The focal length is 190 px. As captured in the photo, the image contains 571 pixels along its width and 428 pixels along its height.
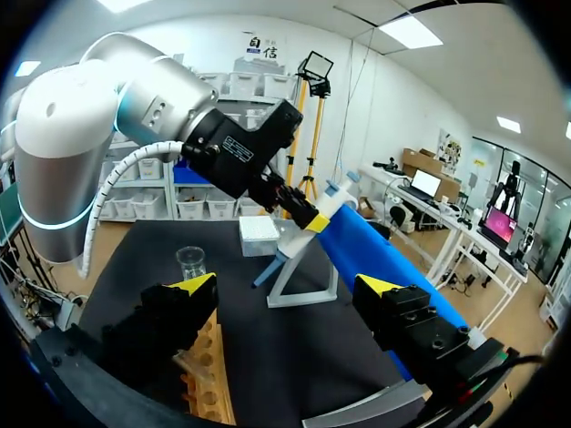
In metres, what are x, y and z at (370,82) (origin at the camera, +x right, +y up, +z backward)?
(1.211, 1.878, -2.082)

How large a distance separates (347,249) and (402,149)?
129.29 inches

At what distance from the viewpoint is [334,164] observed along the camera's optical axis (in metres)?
2.535

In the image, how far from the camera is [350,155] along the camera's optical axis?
253.4 centimetres

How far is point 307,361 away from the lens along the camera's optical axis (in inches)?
10.92

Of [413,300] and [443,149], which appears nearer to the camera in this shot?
[413,300]

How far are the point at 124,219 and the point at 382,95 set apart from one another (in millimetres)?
3812

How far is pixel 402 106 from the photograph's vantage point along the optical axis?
7.635ft

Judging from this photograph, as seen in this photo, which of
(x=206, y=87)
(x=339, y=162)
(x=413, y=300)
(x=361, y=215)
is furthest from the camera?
(x=339, y=162)

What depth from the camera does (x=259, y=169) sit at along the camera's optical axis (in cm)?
18.4

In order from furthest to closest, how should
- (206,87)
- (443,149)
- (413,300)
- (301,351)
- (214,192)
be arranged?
(443,149), (214,192), (301,351), (206,87), (413,300)

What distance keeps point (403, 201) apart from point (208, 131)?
3.213 metres

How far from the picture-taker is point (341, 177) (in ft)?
8.648

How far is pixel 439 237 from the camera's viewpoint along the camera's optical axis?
2437 millimetres

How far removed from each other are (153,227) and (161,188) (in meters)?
1.648

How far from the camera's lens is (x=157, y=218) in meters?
1.726

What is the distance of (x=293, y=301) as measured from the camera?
399mm

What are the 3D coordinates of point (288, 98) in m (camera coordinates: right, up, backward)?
(0.023, 1.068, -1.560)

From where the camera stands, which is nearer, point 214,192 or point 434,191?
point 434,191

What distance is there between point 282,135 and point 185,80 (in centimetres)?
11.2

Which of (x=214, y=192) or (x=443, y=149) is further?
(x=443, y=149)

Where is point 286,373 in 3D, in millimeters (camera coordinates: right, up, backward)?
(1, -280, -250)

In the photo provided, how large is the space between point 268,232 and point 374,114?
269.5cm
